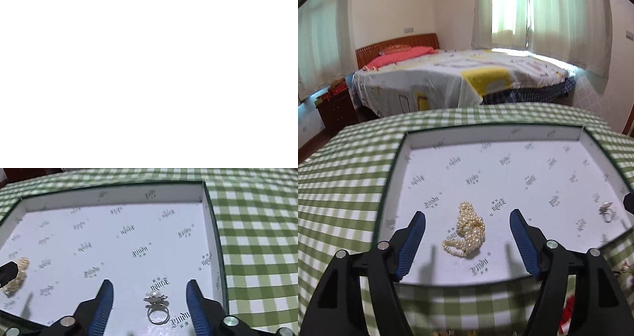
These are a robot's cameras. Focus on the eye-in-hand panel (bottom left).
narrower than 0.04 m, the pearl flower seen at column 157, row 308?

yep

